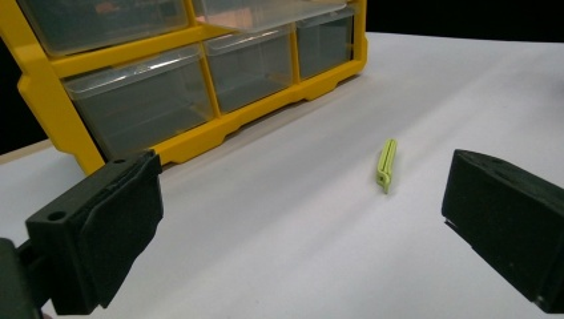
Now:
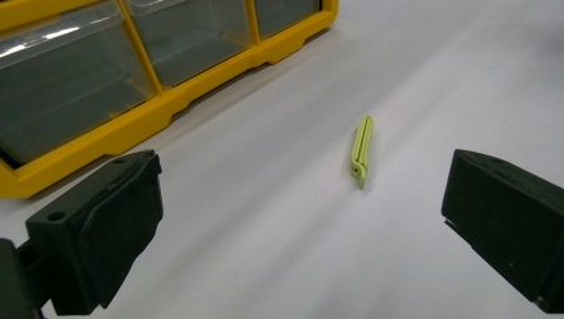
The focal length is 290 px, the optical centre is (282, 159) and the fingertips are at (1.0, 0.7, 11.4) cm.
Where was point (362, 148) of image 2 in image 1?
[386, 161]
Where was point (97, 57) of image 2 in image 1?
[167, 91]
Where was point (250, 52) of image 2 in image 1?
[292, 89]
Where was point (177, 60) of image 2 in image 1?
[230, 94]
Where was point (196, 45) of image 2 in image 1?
[248, 82]
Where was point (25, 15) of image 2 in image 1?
[141, 52]
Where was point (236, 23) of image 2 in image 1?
[280, 67]
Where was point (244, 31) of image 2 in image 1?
[287, 73]
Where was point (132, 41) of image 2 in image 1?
[204, 75]
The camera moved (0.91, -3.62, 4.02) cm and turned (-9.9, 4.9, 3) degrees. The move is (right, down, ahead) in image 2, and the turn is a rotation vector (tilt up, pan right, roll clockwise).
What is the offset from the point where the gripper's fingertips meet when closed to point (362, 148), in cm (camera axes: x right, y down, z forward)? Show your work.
Match in image 1: (386, 161)
Lens distortion: small
Without the rotation = (386, 161) rotated by (9.9, -4.9, -3) degrees = (359, 106)
Shift in y = 106 - 148 = -42 px
Pixels from centre = 106 - 159 = -53 px
Depth = (focal length · move down - pixels from centre · move ahead) / shift = (290 · (-3.62) - (-53) · 4.02) / (-42) = (-1049.8 - (-213.06)) / (-42) = -836.74 / (-42) = 19.9 cm
Right of the camera = (x - centre x) · depth / focal length = (362 - 282) · 19.9 / 290 = 5.5 cm
Down from the camera = (y - centre y) · depth / focal length = (148 - 159) · 19.9 / 290 = -0.8 cm
From the fingertips = (right, down, depth) - fingertips = (5.5, -0.8, 19.9) - (1.0, 0.7, 11.4) = (4.5, -1.5, 8.5) cm
Would the fingertips close on that exact spot? no
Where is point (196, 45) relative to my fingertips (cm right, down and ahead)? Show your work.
Match in image 1: (248, 82)
Lens distortion: small
Without the rotation = (248, 82) rotated by (9.9, -4.9, -3) degrees = (214, 26)
Shift in y = 26 - 45 = -19 px
Pixels from centre = 26 - 159 = -133 px
Depth = (focal length · move down - pixels from centre · move ahead) / shift = (290 · (-3.62) - (-133) · 4.02) / (-19) = (-1049.8 - (-534.66)) / (-19) = -515.14 / (-19) = 27.1 cm
Right of the camera = (x - centre x) · depth / focal length = (196 - 282) · 27.1 / 290 = -8.0 cm
Down from the camera = (y - centre y) · depth / focal length = (45 - 159) · 27.1 / 290 = -10.7 cm
From the fingertips = (right, down, depth) - fingertips = (-8.0, -10.7, 27.1) - (1.0, 0.7, 11.4) = (-9.0, -11.4, 15.7) cm
Would the fingertips close on that exact spot? no
